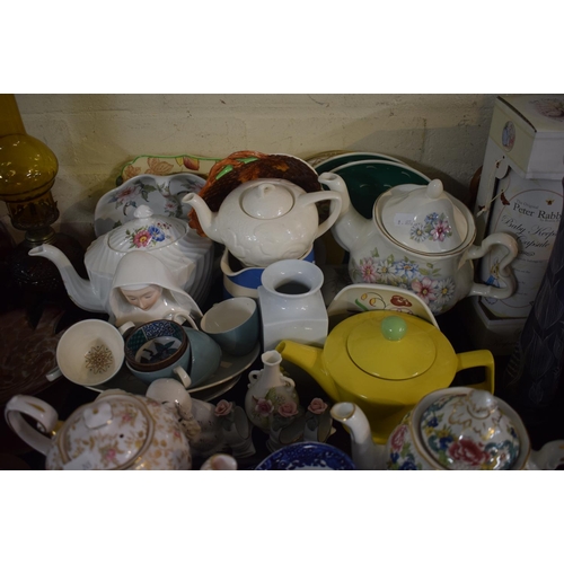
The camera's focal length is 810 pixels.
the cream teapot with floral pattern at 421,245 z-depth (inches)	38.0
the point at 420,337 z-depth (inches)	36.6
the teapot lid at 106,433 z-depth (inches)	30.0
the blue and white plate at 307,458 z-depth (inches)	32.8
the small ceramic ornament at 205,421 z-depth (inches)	35.8
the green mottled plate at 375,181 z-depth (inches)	44.3
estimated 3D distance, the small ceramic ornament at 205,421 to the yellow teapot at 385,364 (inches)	8.3
